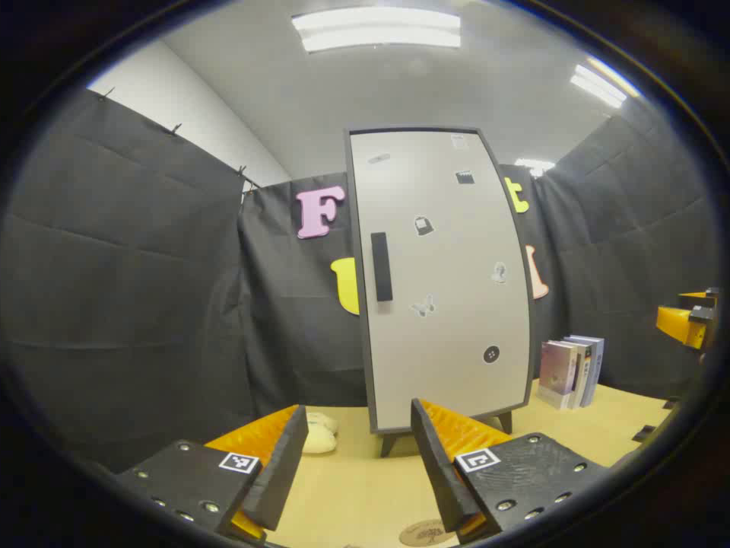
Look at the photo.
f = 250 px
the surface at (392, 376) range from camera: 47.4 cm
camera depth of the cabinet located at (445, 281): 50.2 cm
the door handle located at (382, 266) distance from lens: 49.3 cm
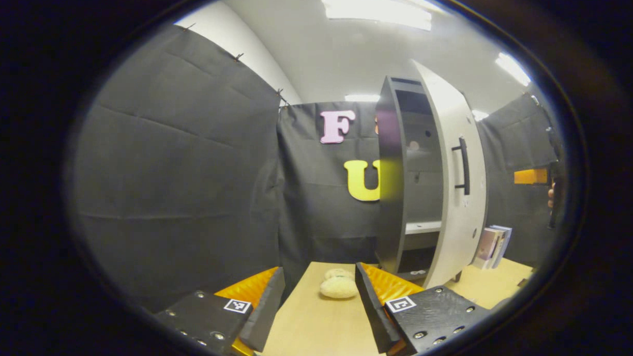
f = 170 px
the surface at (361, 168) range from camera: 117.1 cm
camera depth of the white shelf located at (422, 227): 45.8 cm
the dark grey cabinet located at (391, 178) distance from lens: 61.6 cm
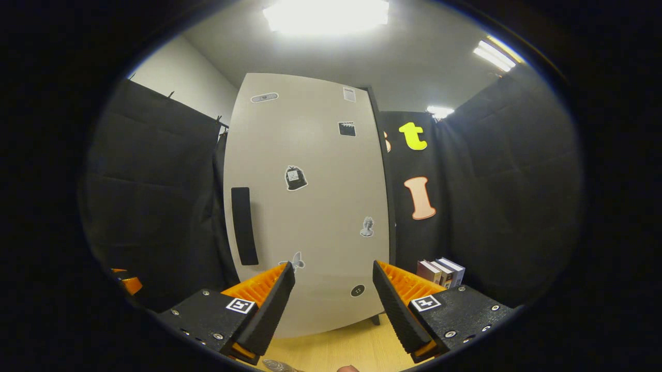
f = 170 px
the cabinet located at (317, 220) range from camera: 31.4 cm
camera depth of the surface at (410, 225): 86.5 cm
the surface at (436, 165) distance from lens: 94.1 cm
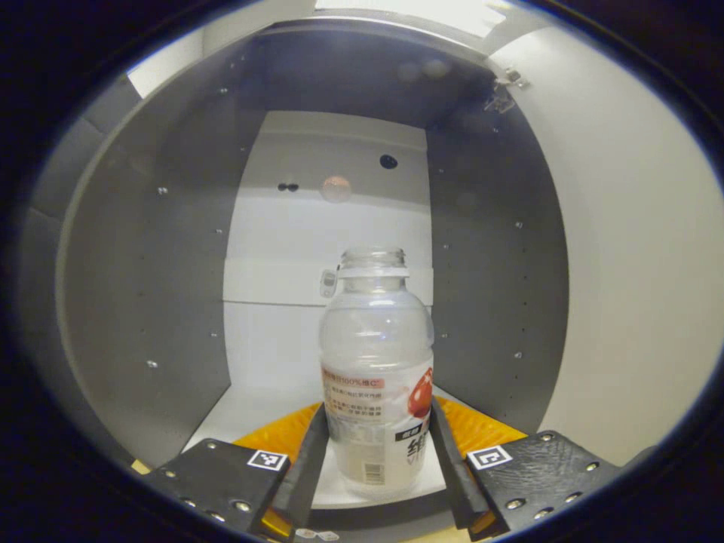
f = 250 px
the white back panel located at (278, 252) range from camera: 37.0 cm
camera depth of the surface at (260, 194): 37.2 cm
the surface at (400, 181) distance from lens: 44.4 cm
